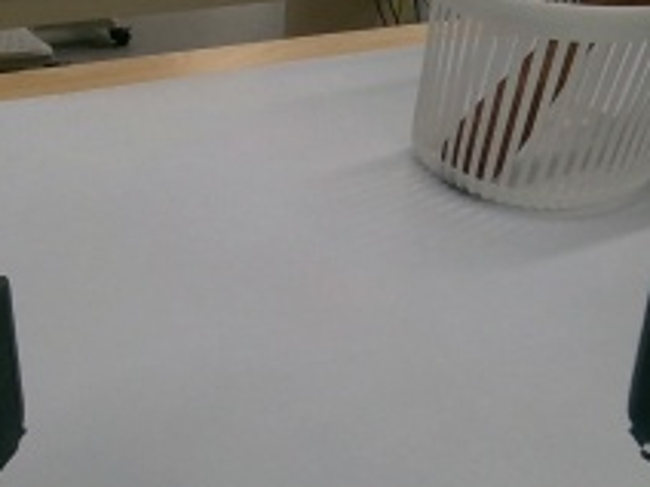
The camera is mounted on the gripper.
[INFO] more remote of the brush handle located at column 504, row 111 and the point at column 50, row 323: the brush handle located at column 504, row 111
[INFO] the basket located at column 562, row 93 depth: 28.1cm
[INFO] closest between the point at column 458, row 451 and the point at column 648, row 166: the point at column 458, row 451
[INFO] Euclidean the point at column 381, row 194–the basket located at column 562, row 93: 8.7cm
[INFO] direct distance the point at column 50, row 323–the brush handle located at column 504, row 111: 20.3cm
